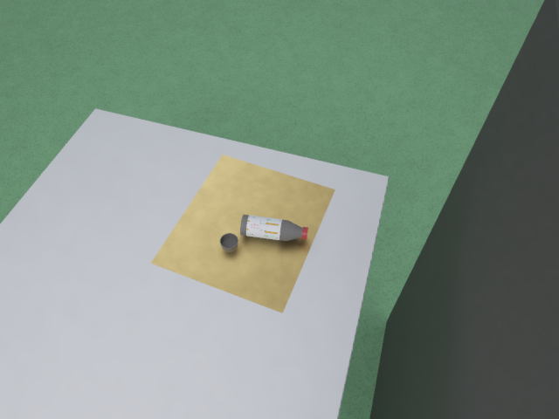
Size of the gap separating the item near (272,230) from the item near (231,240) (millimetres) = 11
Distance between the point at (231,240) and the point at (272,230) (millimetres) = 109
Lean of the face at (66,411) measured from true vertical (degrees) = 90
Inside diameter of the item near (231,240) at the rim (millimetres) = 41
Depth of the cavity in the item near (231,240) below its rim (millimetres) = 18
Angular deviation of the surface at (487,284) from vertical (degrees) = 0
